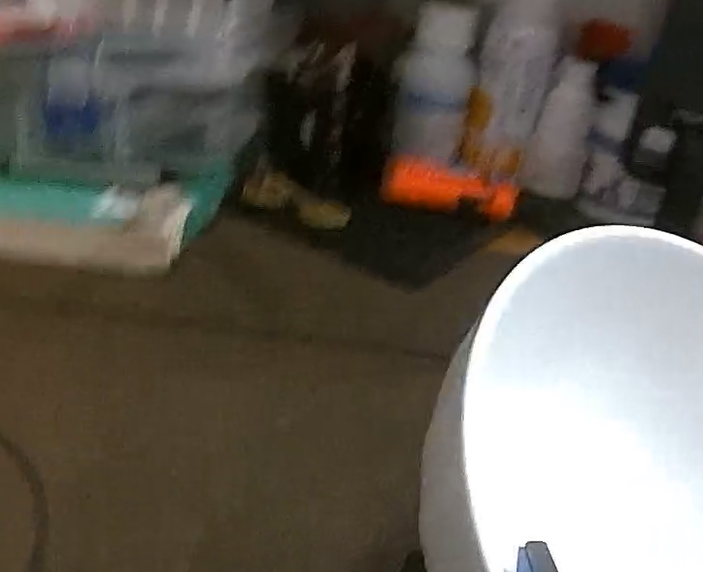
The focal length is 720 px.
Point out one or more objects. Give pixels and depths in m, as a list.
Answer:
- white bowl (669, 456): 0.150 m
- counter (78, 418): 0.224 m

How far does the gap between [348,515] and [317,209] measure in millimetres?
165

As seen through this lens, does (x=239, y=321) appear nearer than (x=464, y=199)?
Yes

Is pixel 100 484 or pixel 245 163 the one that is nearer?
pixel 100 484

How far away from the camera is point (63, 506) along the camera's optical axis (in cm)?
19.2

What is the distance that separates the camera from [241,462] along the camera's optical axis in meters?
0.21

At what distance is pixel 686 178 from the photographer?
317mm

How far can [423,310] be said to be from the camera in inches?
11.69

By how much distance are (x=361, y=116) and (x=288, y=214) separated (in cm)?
6.3

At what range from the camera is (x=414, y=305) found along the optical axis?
0.983 ft

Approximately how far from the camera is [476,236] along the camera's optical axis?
1.134 ft

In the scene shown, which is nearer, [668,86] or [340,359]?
[340,359]

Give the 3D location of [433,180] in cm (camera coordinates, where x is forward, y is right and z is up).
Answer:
(35.1, 3.9, 5.2)

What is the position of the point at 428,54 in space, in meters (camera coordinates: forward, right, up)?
(0.387, 0.038, 0.128)

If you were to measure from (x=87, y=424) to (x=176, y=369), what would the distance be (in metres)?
0.04

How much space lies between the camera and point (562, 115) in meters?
0.37

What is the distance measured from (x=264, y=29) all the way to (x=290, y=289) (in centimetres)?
13.3

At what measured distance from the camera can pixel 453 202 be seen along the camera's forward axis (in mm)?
351
